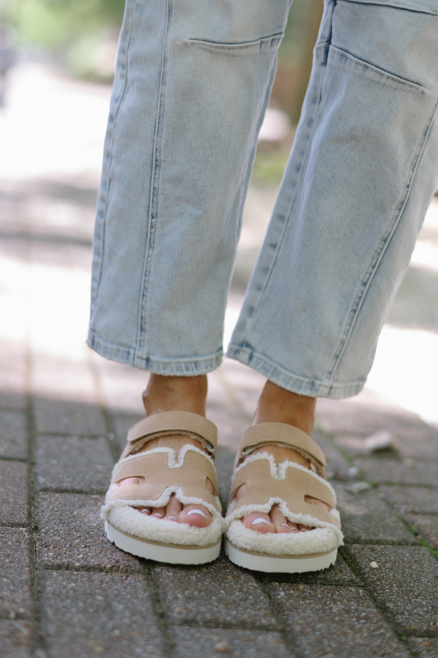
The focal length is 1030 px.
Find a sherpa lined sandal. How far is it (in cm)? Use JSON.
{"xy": [161, 489], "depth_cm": 97.2}
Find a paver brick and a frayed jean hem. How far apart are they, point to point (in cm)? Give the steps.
Paver brick: at (214, 596), depth ~ 90.0 cm
Frayed jean hem: at (292, 378), depth ~ 102.8 cm
Gap in the image plane ~ 20.1 cm
Depth gap = 102.8 - 90.0 = 12.8 cm
Distance = sqrt(gap in the image plane**2 + depth gap**2) = sqrt(20.1**2 + 12.8**2) = 23.8 cm
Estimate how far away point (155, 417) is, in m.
1.024
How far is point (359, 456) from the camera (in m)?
1.263
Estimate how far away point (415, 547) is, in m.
1.042
